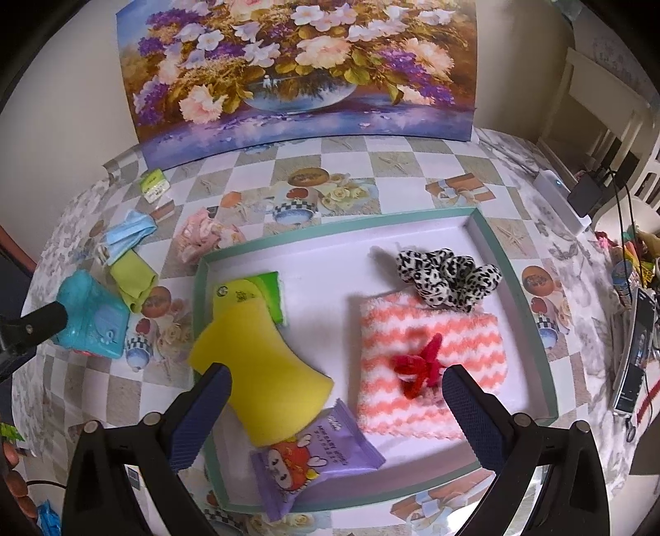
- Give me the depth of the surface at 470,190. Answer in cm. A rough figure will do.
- 28 cm
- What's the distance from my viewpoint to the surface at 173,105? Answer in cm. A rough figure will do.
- 27 cm
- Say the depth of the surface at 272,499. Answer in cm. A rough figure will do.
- 13 cm
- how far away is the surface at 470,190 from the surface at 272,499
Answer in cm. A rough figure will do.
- 39 cm
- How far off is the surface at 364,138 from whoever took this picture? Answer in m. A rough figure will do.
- 0.34 m
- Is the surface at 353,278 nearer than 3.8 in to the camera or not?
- no
